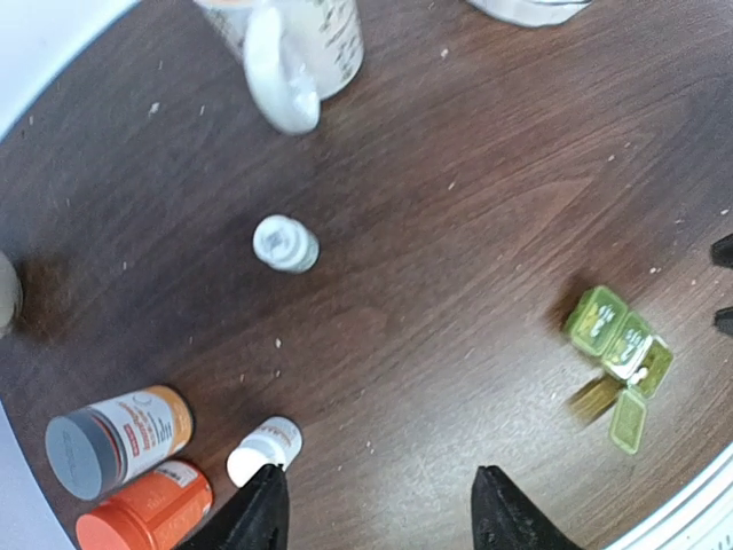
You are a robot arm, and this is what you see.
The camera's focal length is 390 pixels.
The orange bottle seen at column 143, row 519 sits 17.7 cm from the camera.
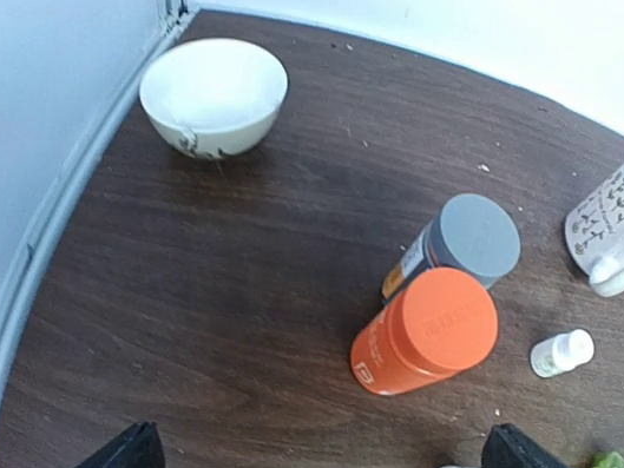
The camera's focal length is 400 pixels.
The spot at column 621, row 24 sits 36.1 cm from the camera.
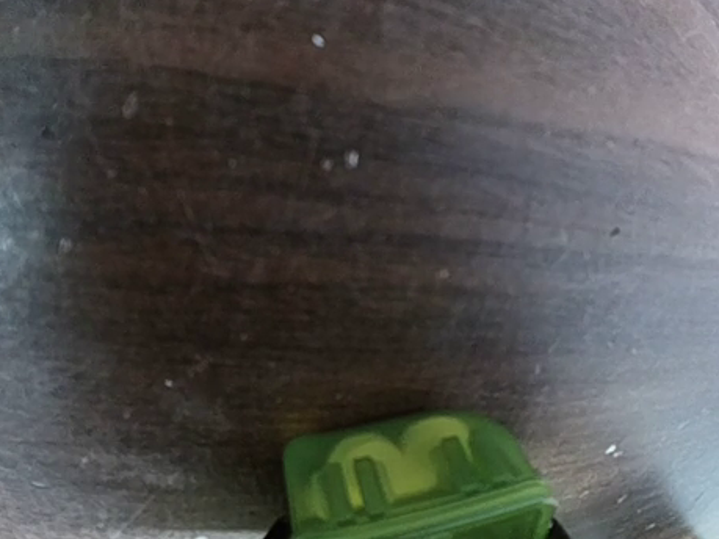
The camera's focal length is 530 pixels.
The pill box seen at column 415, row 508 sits 7.0 cm from the camera.
